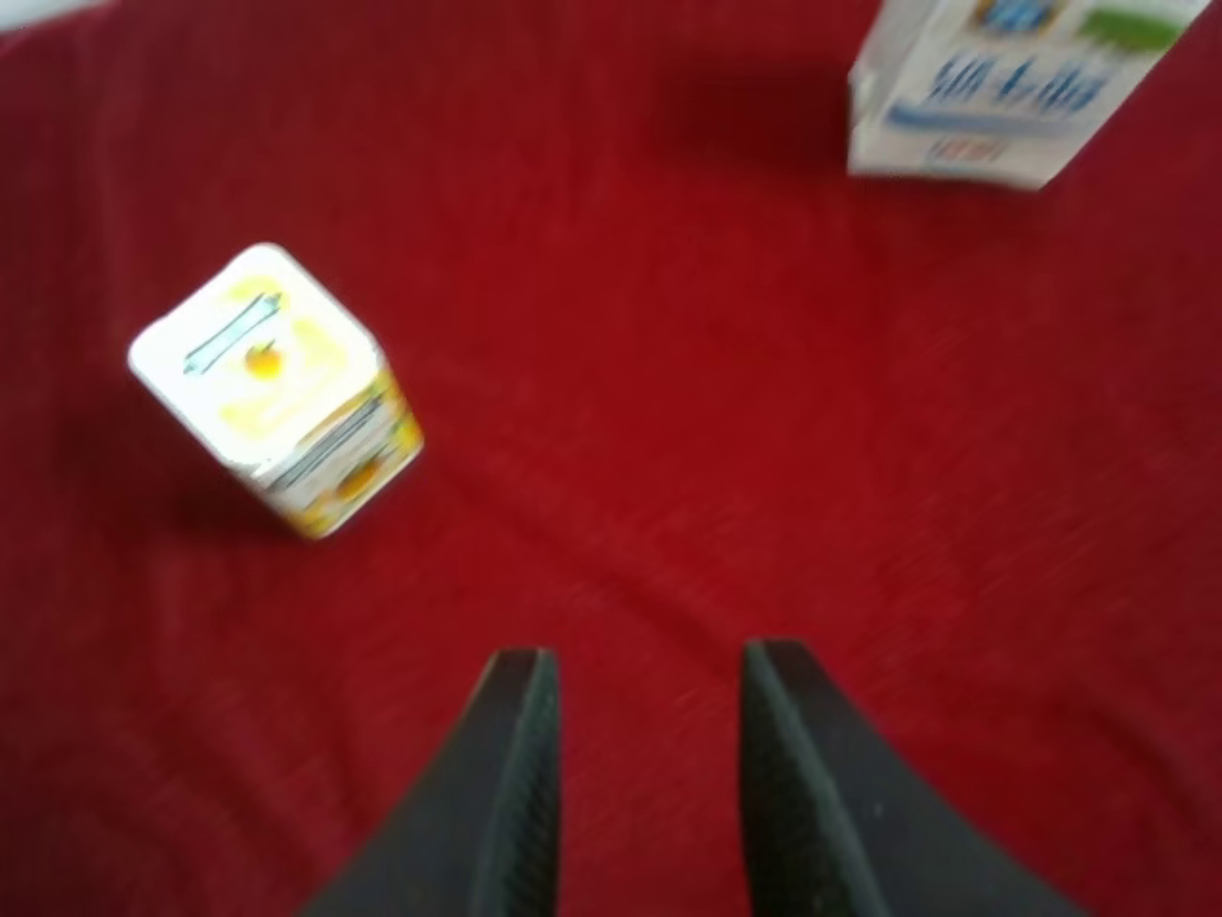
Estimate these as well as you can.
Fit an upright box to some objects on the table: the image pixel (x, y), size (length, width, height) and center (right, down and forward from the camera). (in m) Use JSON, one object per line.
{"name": "white milk carton", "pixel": [283, 384], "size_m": [0.045, 0.043, 0.078], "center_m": [-0.081, -0.011, 0.304]}

